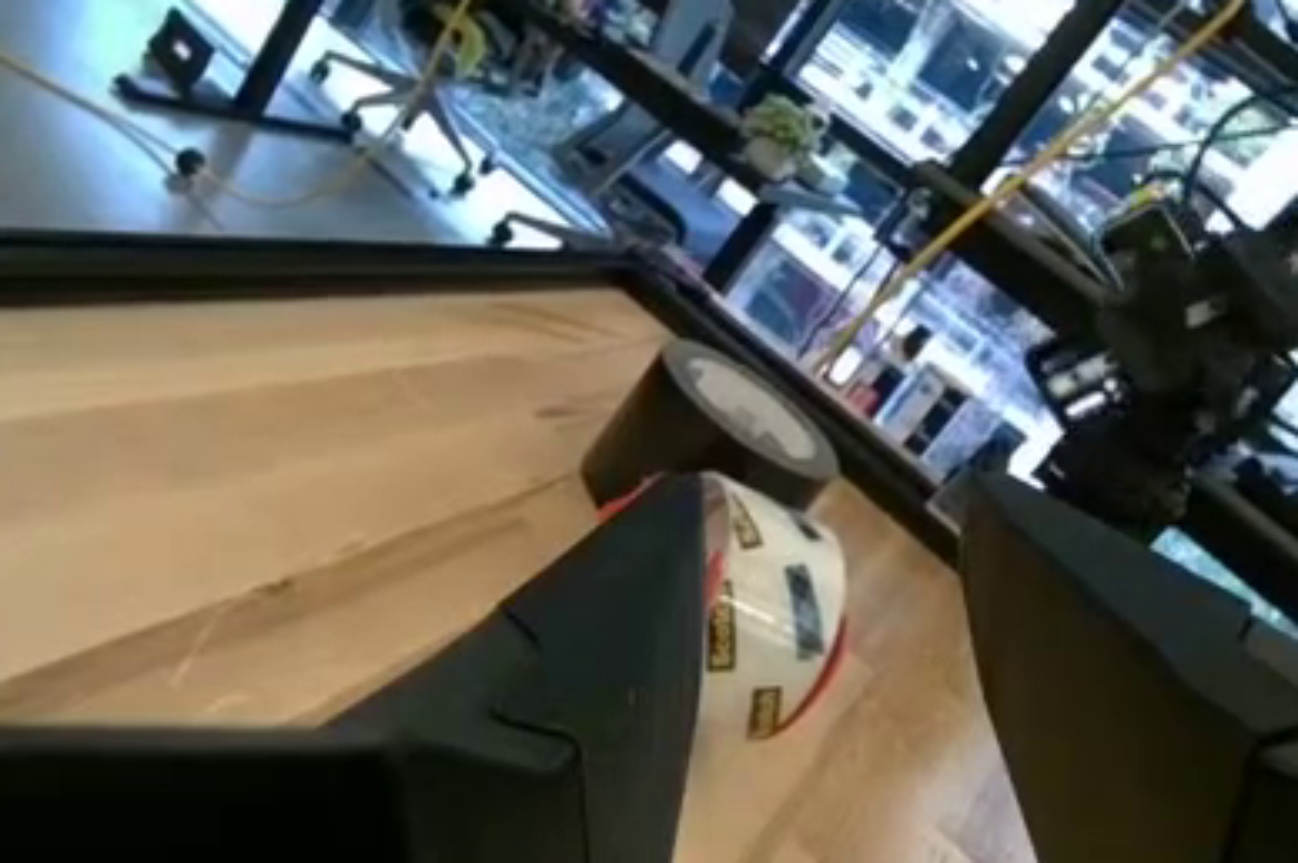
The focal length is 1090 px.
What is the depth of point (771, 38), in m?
3.803
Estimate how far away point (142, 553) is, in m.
0.326
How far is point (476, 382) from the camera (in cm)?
55.8
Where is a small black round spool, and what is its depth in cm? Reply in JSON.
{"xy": [707, 419], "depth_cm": 50.0}
